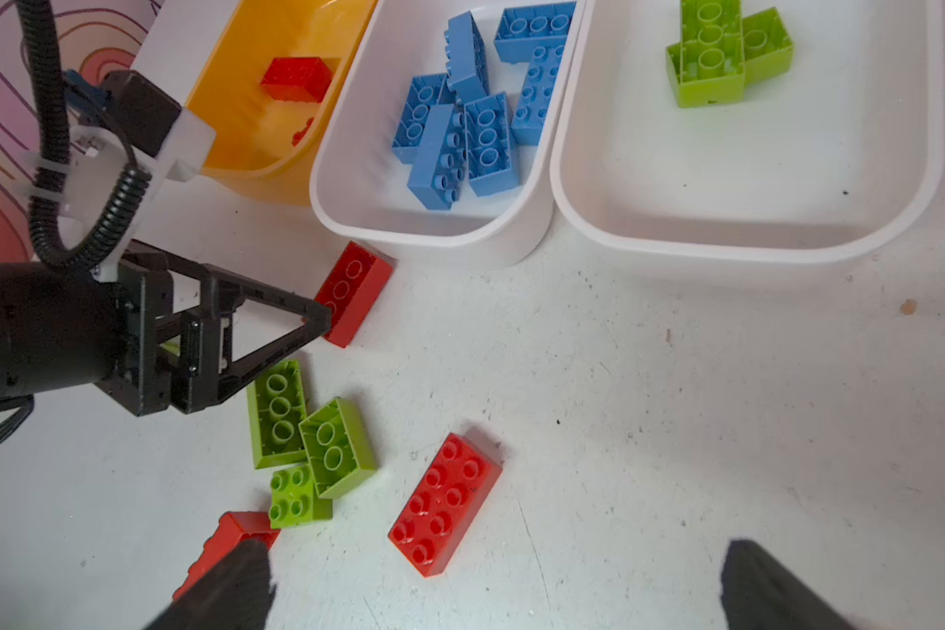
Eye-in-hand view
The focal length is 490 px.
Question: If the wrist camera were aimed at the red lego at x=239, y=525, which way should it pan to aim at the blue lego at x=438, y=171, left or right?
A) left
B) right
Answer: B

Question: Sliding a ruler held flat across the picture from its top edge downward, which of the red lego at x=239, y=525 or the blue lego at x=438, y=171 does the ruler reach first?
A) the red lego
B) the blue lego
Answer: B

